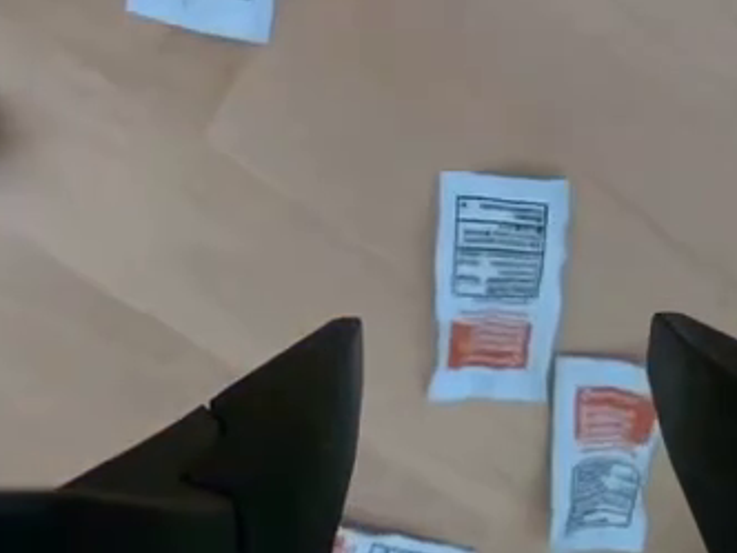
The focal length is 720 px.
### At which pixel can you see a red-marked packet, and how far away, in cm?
column 496, row 287, 17.7 centimeters

